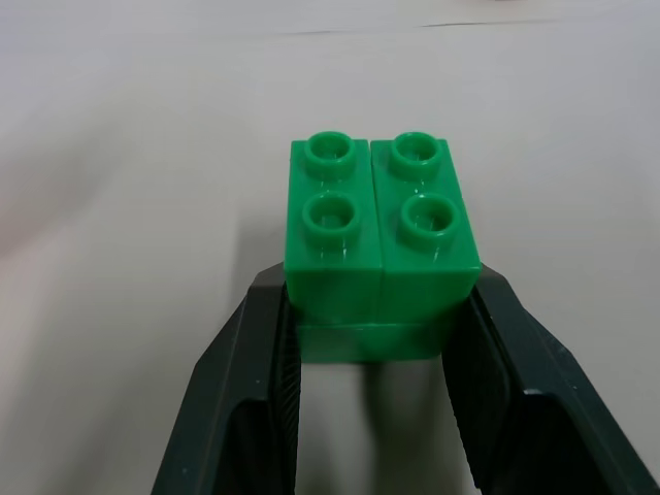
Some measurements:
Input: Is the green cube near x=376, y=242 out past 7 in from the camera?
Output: nope
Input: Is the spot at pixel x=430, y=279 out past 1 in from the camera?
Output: yep
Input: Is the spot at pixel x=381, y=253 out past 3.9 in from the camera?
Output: nope
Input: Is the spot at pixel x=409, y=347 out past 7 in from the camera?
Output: nope
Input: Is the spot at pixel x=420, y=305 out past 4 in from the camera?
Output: nope
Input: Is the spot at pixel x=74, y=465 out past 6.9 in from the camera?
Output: nope
